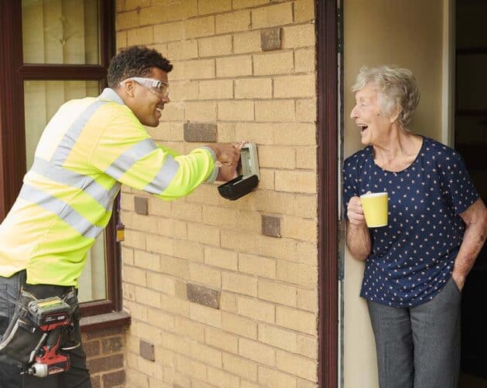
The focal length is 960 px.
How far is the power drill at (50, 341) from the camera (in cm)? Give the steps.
Opposite edges: (50, 297), (50, 375)
True size ≈ 32.2 cm
Apparent size = 375 - 297 = 78 px
Depth = focal length * true size / apparent size = 960 * 32.2 / 78 = 396.3 cm
